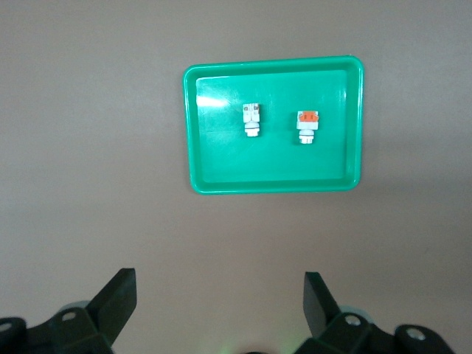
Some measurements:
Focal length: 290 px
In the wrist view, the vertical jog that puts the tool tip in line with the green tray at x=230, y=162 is 61 mm up.
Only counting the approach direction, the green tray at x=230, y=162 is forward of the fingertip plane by 435 mm.
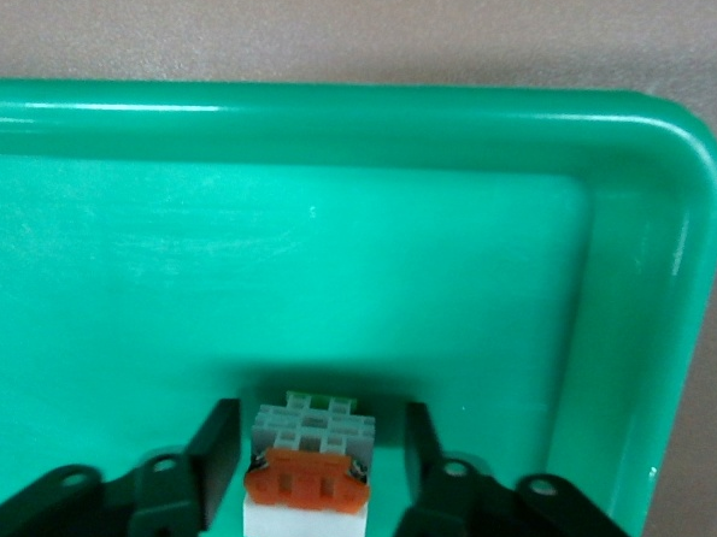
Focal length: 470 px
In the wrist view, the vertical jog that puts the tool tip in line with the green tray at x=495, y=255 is 67 mm up.
